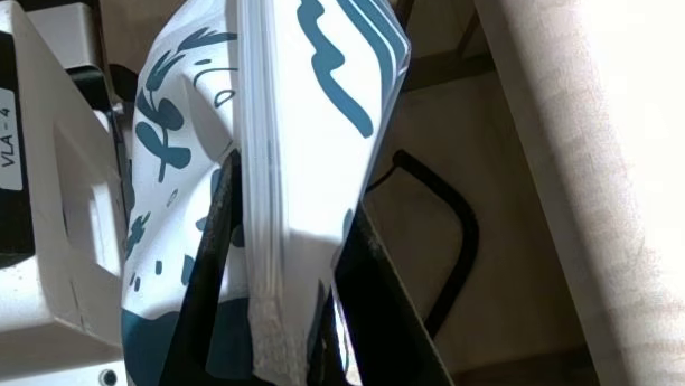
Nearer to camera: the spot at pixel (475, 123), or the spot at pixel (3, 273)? The spot at pixel (3, 273)
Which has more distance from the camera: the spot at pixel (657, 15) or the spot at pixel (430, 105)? The spot at pixel (430, 105)
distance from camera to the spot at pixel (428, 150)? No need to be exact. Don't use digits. One hundred six centimetres
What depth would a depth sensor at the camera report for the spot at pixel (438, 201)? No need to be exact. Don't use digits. One hundred four centimetres
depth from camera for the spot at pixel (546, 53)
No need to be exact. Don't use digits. Thirty-five centimetres
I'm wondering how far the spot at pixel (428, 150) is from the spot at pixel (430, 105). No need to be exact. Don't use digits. Seven centimetres
